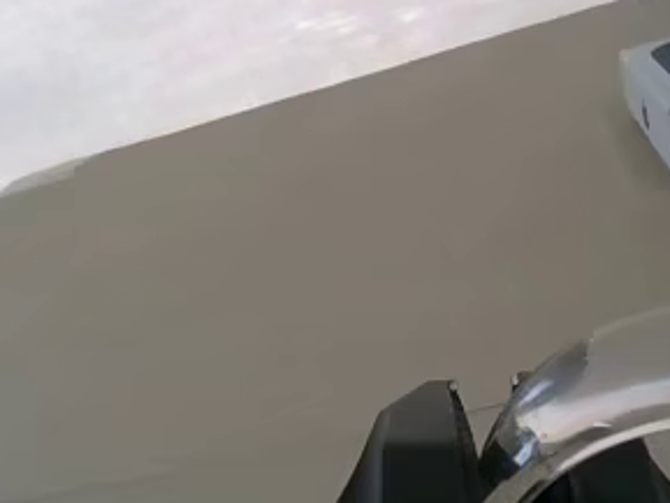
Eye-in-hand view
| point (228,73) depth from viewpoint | 802 mm |
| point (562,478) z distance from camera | 72 mm |
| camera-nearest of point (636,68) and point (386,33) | Point (636,68) |
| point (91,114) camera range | 818 mm |
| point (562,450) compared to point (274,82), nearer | Point (562,450) |
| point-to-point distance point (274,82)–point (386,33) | 103 mm |
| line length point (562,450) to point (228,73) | 754 mm |
